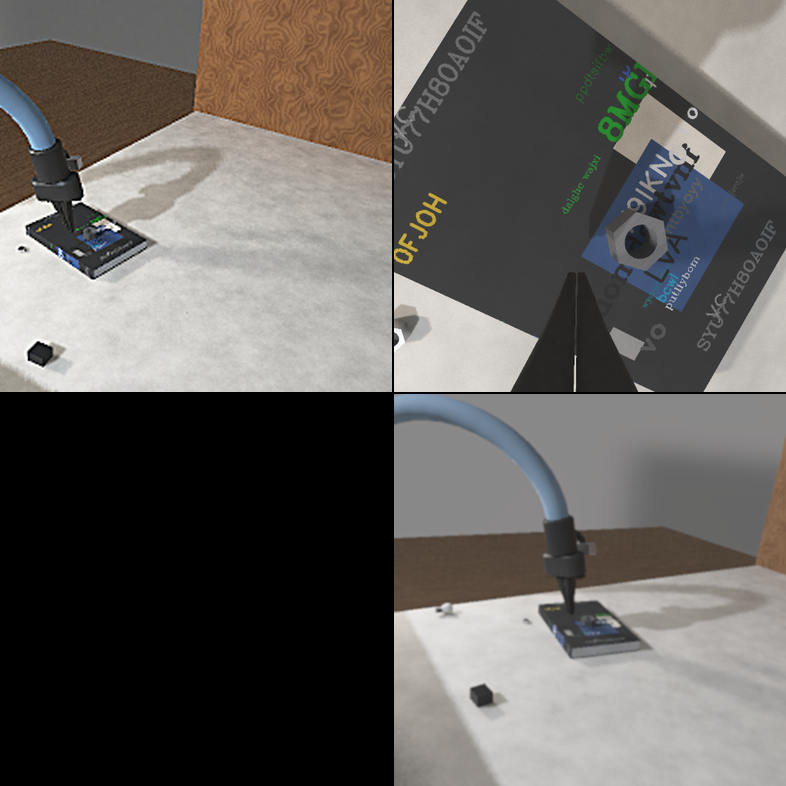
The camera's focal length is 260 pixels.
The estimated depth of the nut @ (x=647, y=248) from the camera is 14 cm.
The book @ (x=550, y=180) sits 13 cm from the camera.
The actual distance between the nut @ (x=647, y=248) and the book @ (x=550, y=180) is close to 6 cm.
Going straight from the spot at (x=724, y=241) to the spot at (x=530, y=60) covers 14 cm.
